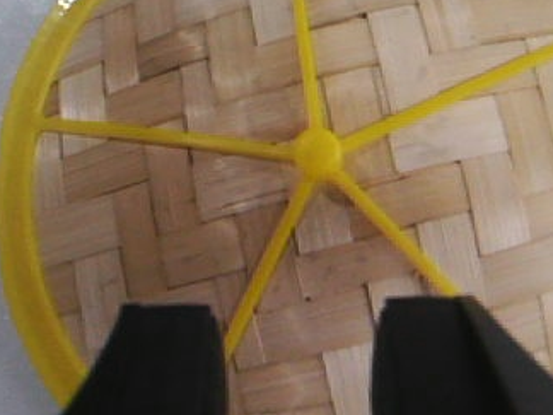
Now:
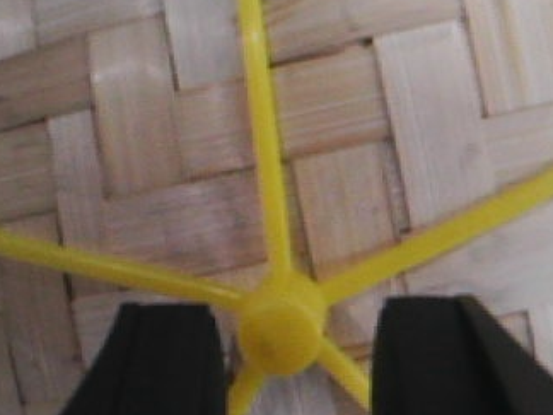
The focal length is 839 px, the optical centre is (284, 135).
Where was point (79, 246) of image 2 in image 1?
[197, 132]
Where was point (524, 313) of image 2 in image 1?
[459, 162]
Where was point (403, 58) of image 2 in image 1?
[384, 23]
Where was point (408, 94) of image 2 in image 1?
[387, 42]
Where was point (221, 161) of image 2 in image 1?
[282, 80]
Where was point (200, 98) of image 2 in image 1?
[270, 48]
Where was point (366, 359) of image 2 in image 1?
[369, 188]
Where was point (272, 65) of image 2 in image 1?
[310, 29]
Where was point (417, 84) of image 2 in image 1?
[392, 37]
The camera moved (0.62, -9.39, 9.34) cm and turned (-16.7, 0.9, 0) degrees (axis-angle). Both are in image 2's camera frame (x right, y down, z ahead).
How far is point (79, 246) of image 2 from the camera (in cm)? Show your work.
In image 1: (197, 132)
Lens distortion: small
Without the rotation = (197, 132) rotated by (16.7, -0.9, 0) degrees = (179, -120)
Parallax in y = -120 - 246 = -366 px
Pixels from centre = -120 - 135 = -255 px
Depth = (focal length * move down - pixels from centre * move ahead) / parallax = (839 * (-9.39) - (-255) * 9.34) / (-366) = (-7878.21 - (-2381.7)) / (-366) = -5496.51 / (-366) = 15.0 cm
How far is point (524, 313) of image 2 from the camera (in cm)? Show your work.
In image 1: (459, 162)
Lens distortion: small
Without the rotation = (459, 162) rotated by (16.7, -0.9, 0) degrees = (451, -87)
Parallax in y = -87 - 313 = -400 px
Pixels from centre = -87 - 135 = -222 px
Depth = (focal length * move down - pixels from centre * move ahead) / parallax = (839 * (-9.39) - (-222) * 9.34) / (-400) = (-7878.21 - (-2073.48)) / (-400) = -5804.73 / (-400) = 14.5 cm
